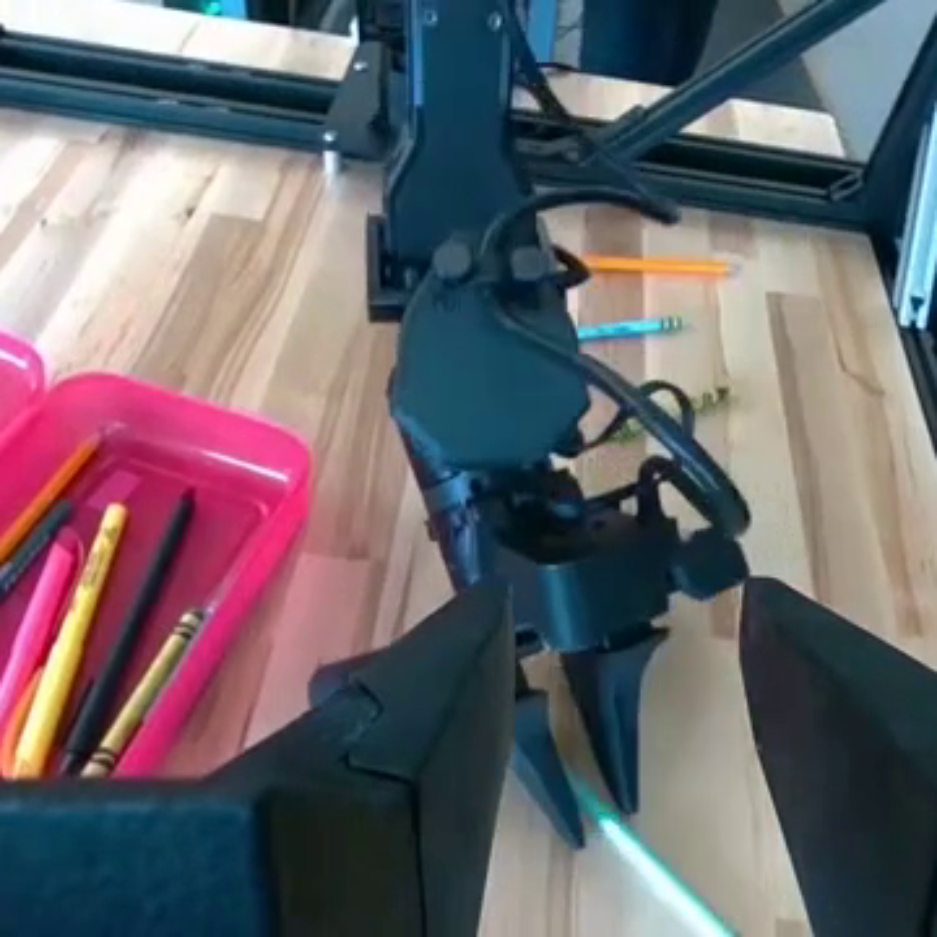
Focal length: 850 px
the pink pen located at x=32, y=636 camera range: 36.1 cm.
the yellow pen located at x=50, y=698 alignment move from the gripper's centerline: 22.1 cm to the left; 14.8 cm down.
approach-axis distance from fingertips to the yellow pen located at x=50, y=698: 19.4 cm.
the pink pen located at x=32, y=636 vertical alignment error from the gripper's centerline, hand camera: 13.3 cm down.
hand lateral shift for the pink pen located at x=32, y=636: 24.0 cm to the left.
